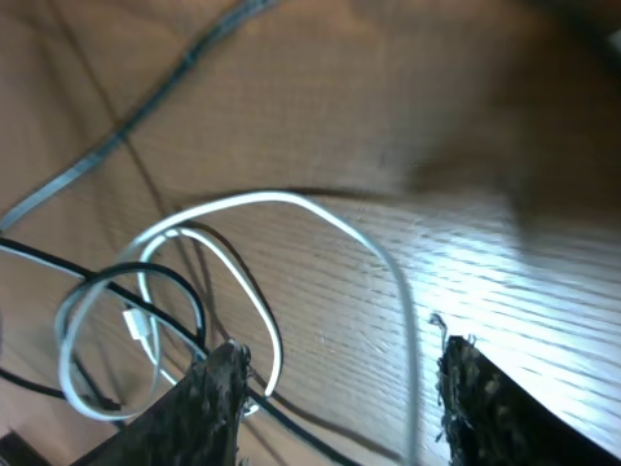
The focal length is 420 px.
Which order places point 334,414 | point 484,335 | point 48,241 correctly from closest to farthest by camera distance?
1. point 484,335
2. point 334,414
3. point 48,241

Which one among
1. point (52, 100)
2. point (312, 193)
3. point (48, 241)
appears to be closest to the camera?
point (312, 193)

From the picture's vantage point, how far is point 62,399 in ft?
1.16

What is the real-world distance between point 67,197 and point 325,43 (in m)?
0.19

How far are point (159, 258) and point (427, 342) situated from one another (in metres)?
0.14

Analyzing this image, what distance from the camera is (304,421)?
189 millimetres

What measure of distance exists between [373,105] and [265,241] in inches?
2.78

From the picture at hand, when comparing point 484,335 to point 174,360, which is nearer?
point 484,335

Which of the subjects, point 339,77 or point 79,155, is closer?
point 339,77

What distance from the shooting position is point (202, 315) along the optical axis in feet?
0.67

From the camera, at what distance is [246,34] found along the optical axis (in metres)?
0.15

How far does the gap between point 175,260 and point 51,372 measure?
0.742ft

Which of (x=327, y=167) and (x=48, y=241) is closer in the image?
(x=327, y=167)

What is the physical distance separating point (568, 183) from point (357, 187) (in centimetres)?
6.2

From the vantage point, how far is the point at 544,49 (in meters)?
0.10

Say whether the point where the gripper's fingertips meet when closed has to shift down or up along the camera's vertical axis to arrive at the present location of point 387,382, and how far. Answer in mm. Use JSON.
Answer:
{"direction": "down", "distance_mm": 22}

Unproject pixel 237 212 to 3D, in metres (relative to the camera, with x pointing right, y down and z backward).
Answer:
(-0.030, -0.008, -0.175)

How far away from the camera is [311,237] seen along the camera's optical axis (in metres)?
0.16

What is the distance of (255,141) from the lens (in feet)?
0.52

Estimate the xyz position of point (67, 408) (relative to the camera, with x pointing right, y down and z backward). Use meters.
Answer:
(-0.199, 0.144, -0.353)

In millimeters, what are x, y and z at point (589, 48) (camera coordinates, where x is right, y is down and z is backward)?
(65, -43, -94)

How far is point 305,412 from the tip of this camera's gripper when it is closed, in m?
0.10

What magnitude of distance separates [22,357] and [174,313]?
0.25m

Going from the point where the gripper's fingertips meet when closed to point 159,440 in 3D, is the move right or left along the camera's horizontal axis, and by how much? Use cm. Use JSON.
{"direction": "left", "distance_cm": 2.5}

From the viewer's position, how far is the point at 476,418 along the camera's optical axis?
6.0cm

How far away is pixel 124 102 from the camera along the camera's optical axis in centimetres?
19.6

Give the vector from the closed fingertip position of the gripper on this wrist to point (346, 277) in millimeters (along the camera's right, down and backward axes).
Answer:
(9, -18, -58)
